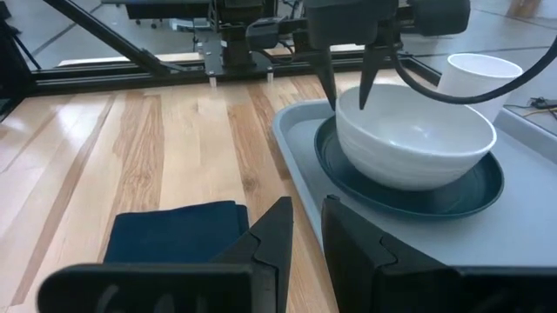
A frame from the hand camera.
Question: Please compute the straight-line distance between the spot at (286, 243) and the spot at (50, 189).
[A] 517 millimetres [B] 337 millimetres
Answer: B

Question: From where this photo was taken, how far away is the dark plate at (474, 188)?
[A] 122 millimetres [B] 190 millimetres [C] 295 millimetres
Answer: C

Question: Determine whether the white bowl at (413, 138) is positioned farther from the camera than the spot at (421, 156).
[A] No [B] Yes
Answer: B

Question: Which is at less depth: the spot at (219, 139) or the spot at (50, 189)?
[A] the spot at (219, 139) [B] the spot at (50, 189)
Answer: B

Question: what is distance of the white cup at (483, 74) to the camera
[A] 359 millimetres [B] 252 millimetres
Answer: A

